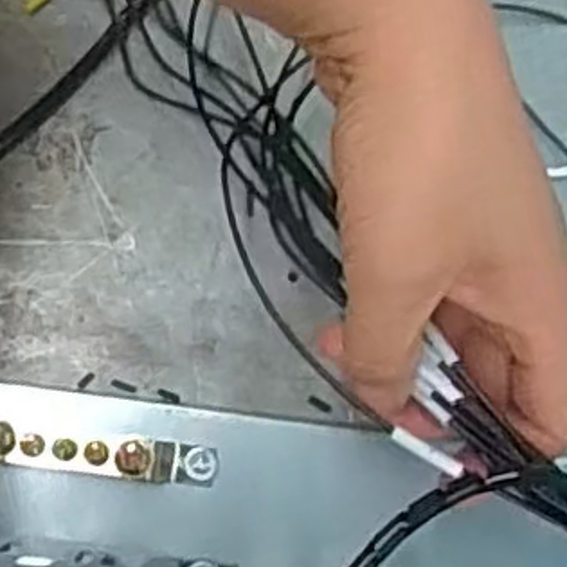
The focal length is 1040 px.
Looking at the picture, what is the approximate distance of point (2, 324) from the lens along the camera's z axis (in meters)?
0.390

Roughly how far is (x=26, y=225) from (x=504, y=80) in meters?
0.203

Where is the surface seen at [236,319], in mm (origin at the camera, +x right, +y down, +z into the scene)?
(-18, 14, 399)

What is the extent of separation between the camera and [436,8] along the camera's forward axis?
262 millimetres

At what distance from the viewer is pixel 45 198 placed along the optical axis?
0.399 m

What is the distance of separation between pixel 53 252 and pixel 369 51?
0.588ft

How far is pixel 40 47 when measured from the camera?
0.406m

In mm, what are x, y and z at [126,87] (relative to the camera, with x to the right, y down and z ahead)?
(-62, -78, 408)

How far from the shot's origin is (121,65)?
409 millimetres

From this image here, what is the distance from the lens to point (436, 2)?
26.2cm

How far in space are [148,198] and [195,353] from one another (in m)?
0.063

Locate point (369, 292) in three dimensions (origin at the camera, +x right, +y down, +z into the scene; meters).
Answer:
(0.023, 0.002, 0.279)

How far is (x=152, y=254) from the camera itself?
15.73 inches

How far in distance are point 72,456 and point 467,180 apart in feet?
0.566

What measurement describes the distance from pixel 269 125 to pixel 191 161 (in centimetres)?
4.5

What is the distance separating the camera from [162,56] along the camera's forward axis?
0.406m

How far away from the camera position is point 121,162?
40.3cm

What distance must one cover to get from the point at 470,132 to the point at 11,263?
0.200m
